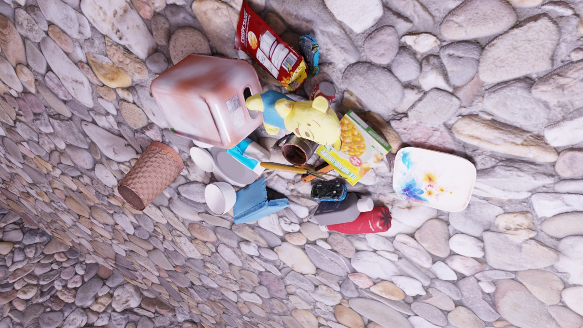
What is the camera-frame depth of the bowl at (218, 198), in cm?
145.3
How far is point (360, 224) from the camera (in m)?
1.197
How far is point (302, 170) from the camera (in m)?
1.062
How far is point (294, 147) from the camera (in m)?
1.038
